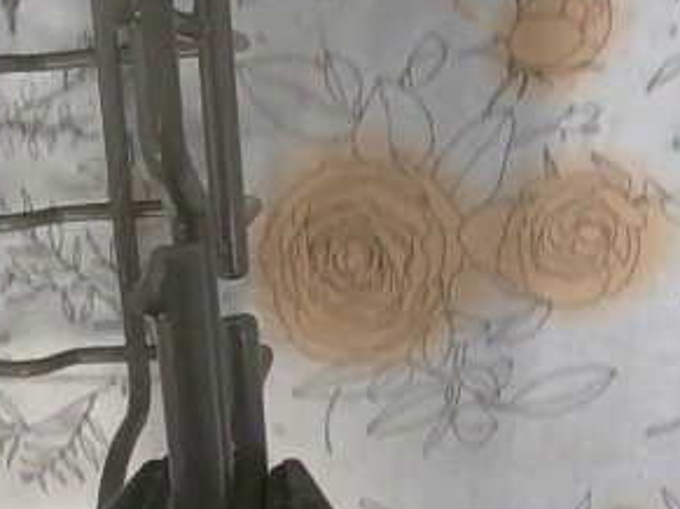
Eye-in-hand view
Q1. I need to know: is pixel [569, 24] over 10 cm from the camera? Reply YES or NO.
A1. YES

Q2. depth of pixel [5, 138]
(in centimeters)
A2. ~20.3 cm

Q3. How far does pixel [87, 342] lie from the point of view of this shot? (in centimeters)
A3. ~21.0 cm

